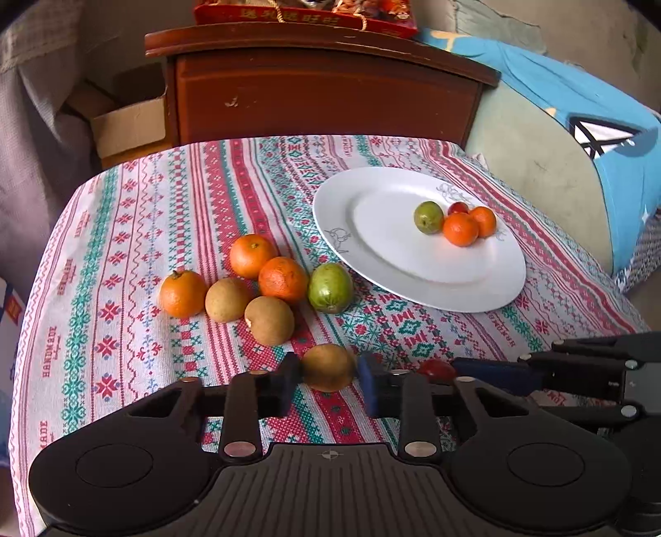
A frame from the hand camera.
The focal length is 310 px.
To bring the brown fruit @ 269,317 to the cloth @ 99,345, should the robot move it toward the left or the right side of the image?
left

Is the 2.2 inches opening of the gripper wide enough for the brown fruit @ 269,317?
yep

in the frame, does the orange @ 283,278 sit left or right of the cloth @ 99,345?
right

